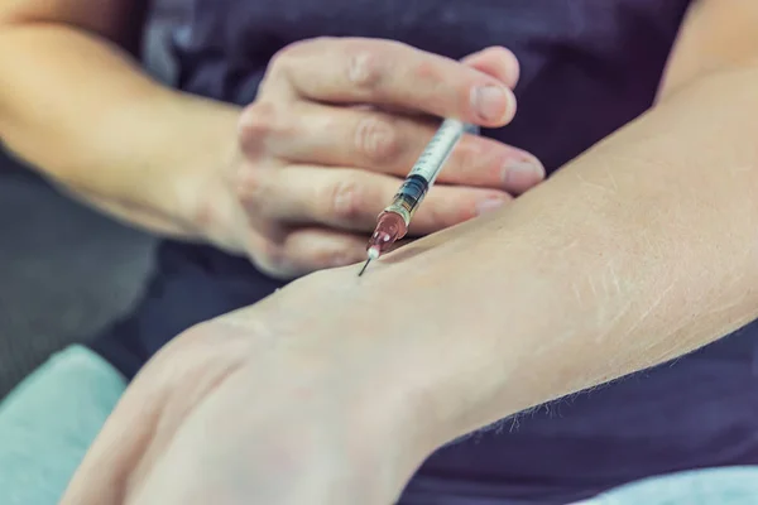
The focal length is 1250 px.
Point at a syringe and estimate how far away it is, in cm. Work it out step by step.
Position in the image: (415, 188)
Endpoints: (358, 275), (459, 121)
Size in pixels = sqrt((459 - 358)**2 + (275 - 121)**2) = 184 px
Physical size ~ 5.2 cm
Depth = focal length * physical size / size in pixels = 1250 * 5.2 / 184 = 35.3 cm
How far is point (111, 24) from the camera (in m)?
0.50
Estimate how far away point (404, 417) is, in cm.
28.0
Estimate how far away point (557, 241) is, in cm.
32.5
